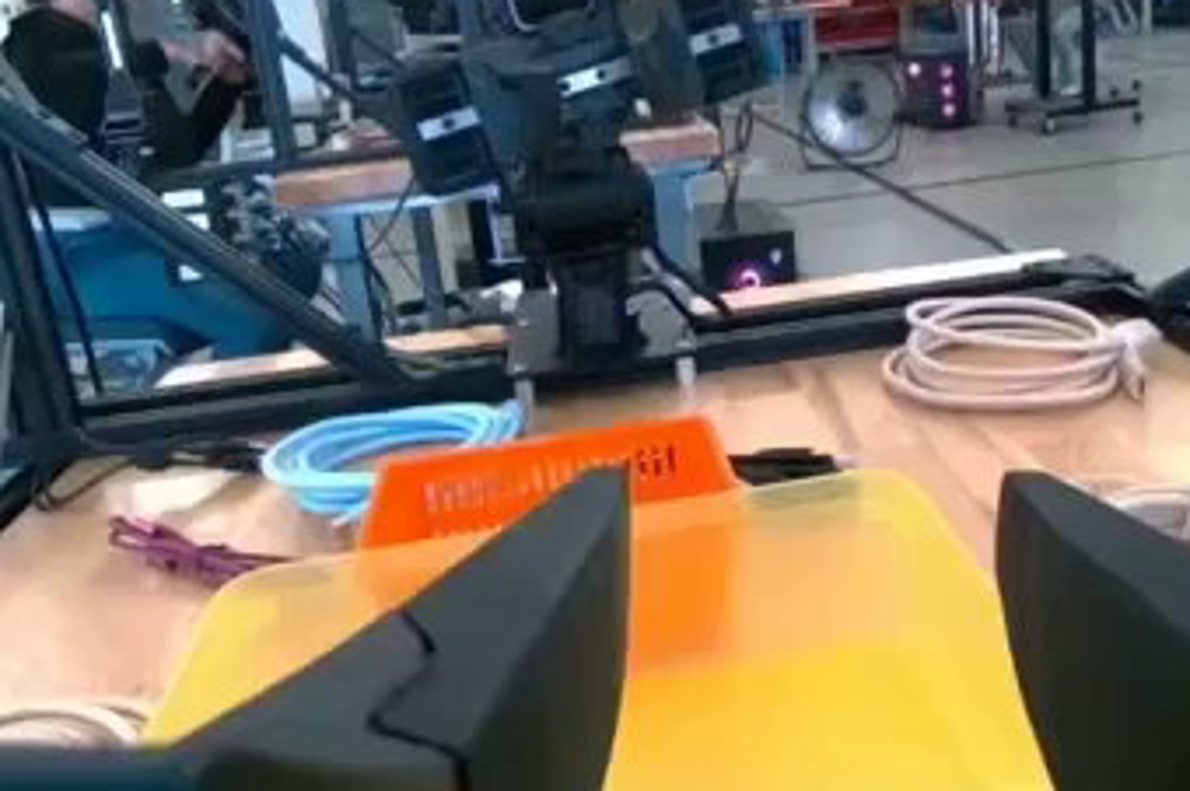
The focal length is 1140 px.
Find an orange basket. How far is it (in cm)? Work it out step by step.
Location: (449, 491)
Endpoints: (373, 506), (722, 450)
Size in the image = sqrt((722 - 373)^2 + (506 - 450)^2) = 353 px
Actual size: about 15.8 cm
Depth = focal length * actual size / size in the image = 1140 * 15.8 / 353 = 51.0 cm
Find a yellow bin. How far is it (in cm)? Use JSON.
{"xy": [831, 761], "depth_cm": 37.6}
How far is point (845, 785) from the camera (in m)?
0.364
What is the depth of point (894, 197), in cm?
479.4
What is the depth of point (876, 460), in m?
0.611
